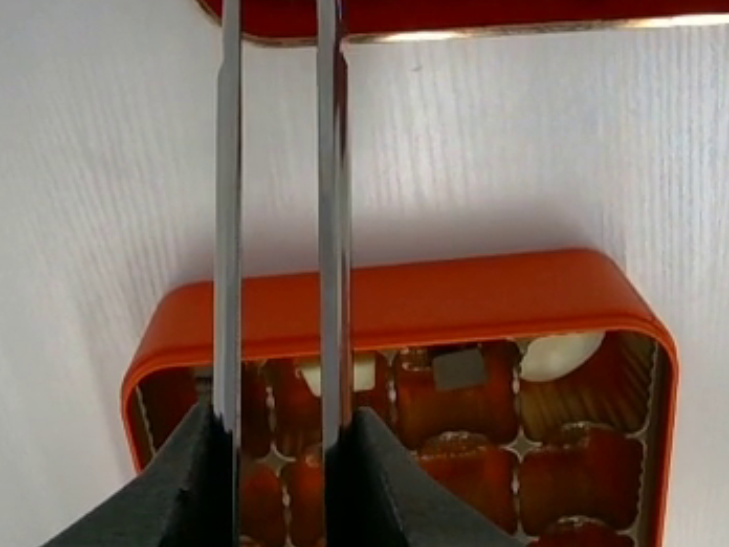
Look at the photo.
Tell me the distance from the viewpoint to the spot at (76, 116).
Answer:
roughly 28.6cm
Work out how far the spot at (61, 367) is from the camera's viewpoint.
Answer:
roughly 32.6cm
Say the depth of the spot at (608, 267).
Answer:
roughly 30.1cm
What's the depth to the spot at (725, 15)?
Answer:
roughly 26.4cm
